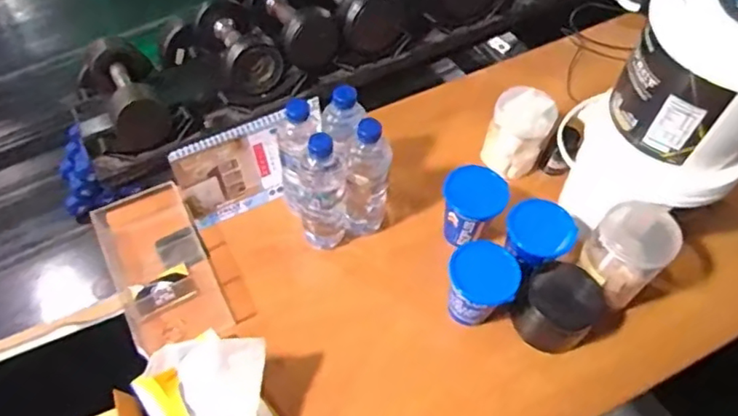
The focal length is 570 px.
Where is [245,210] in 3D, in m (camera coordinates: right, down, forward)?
(-0.207, 0.003, 0.937)

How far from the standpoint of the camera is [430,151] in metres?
1.02

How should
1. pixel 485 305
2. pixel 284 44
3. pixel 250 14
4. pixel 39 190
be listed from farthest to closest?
pixel 39 190
pixel 250 14
pixel 284 44
pixel 485 305

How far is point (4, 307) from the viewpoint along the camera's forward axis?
1712 millimetres

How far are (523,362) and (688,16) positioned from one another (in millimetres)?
481

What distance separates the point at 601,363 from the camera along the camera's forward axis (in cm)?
82.7

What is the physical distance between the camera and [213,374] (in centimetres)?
66.5

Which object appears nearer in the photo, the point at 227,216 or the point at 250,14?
the point at 227,216

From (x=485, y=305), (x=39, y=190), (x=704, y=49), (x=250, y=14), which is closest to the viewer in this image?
(x=704, y=49)

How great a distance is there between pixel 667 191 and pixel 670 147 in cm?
6.7

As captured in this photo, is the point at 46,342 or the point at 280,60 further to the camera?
the point at 280,60

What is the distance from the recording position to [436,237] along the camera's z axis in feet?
3.04

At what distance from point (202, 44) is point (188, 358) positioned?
2.209 feet

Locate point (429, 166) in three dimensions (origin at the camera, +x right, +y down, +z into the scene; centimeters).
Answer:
(10.3, -7.3, 100.1)

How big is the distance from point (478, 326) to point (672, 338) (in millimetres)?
265

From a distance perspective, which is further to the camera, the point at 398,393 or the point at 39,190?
the point at 39,190

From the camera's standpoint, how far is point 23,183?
6.679 feet

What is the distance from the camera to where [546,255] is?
0.81 meters

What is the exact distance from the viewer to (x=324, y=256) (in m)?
0.90

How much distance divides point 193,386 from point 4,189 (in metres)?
1.78

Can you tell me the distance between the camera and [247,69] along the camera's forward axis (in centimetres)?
97.6

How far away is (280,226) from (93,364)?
0.35m

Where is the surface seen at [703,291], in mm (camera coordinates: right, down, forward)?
(478, 120, 870)
